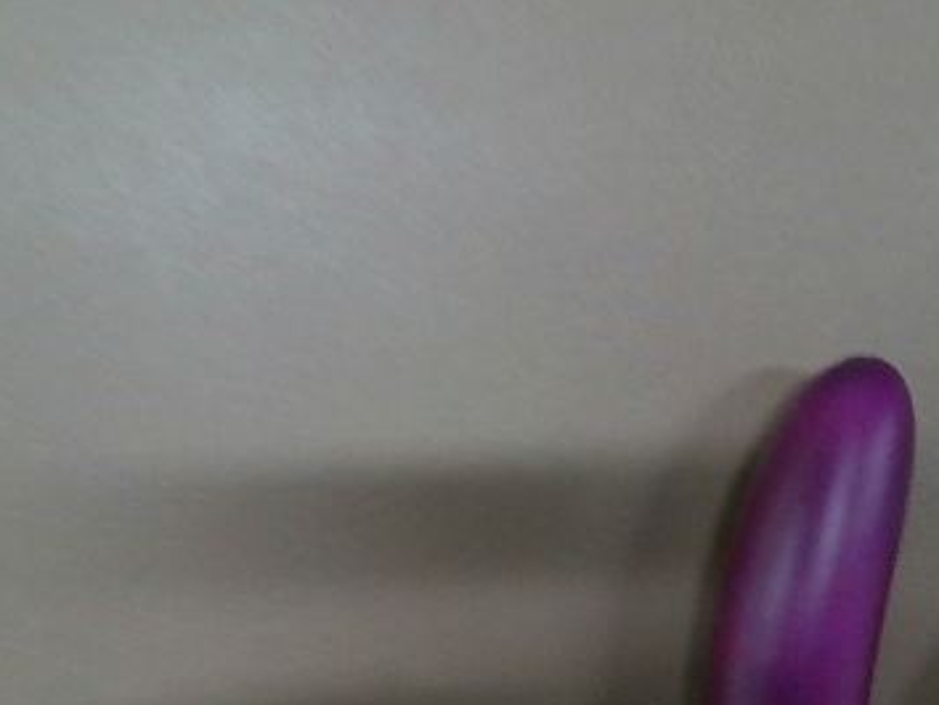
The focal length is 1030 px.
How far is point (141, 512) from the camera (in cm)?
25.9
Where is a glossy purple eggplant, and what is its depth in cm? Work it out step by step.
Pixel: (810, 565)
Edge pixels: (718, 622), (876, 643)
Size in the image = √((876 − 718)² + (643 − 622)²) = 159 px
Real size ≈ 3.7 cm
Depth = focal length × real size ÷ size in the image = 1030 × 3.7 ÷ 159 = 24.0 cm
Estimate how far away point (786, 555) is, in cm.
24.3
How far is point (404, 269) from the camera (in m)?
0.257
